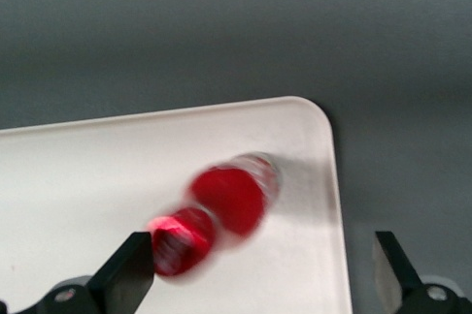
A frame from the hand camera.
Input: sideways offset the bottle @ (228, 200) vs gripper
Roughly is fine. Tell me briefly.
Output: Close to 2 centimeters to the left.
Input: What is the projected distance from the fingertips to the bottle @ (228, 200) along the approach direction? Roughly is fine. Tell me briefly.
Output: Roughly 5 centimeters ahead of the tips.
